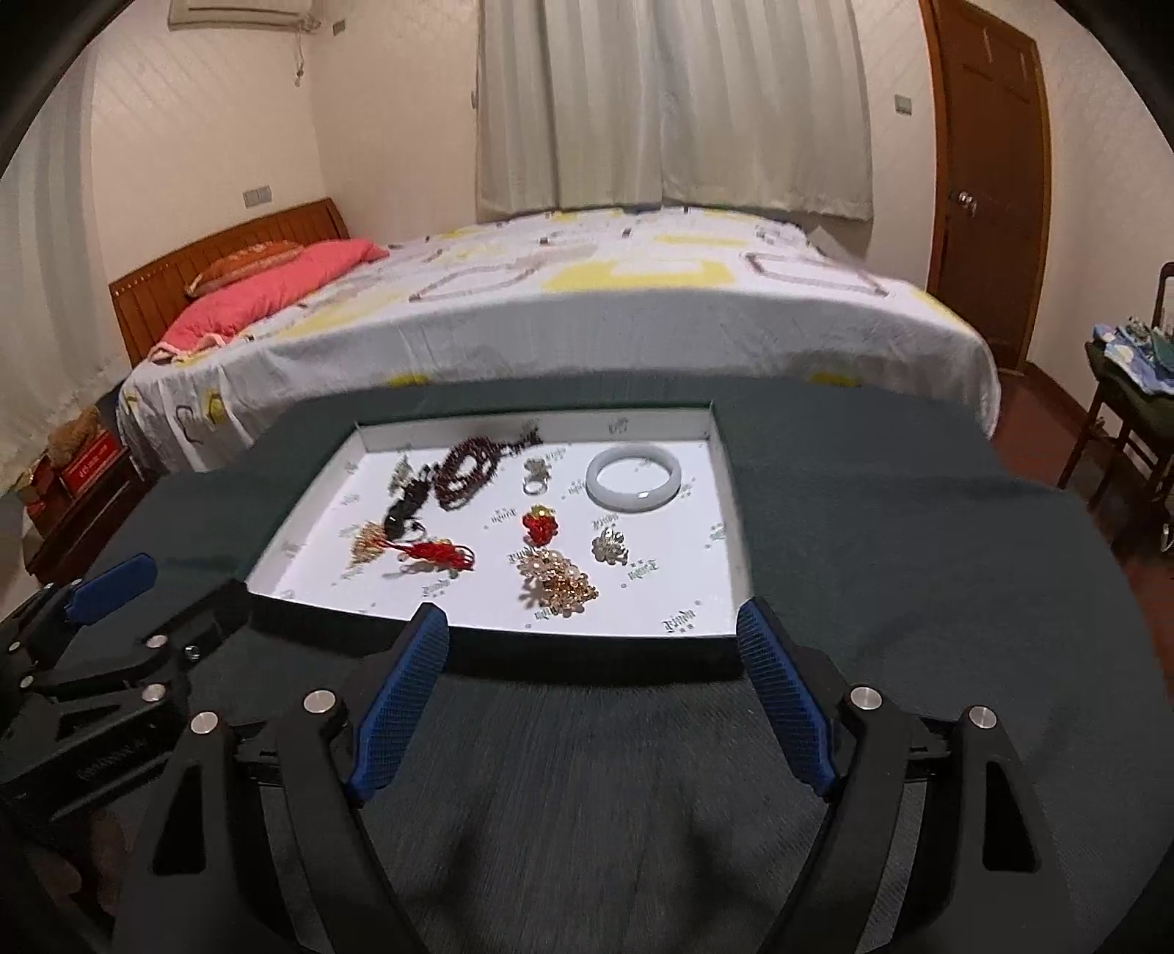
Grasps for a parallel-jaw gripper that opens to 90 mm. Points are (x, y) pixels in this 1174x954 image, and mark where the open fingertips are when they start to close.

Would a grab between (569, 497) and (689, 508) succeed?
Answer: No

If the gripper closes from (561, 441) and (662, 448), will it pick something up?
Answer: No

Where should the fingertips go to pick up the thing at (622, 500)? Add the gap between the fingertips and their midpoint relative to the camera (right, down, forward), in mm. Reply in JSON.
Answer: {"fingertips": [[572, 480], [695, 473]], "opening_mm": 88, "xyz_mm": [29, -11, 321]}

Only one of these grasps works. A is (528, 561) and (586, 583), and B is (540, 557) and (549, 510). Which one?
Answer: B

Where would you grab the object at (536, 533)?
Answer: [[514, 525], [569, 538]]

